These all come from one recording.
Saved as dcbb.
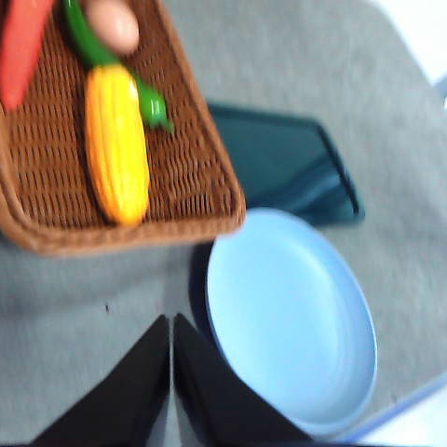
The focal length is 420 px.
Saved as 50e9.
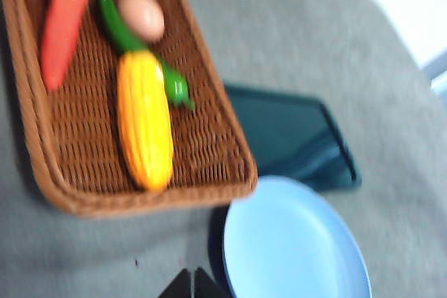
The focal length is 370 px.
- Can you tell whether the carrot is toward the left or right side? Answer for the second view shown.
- Left
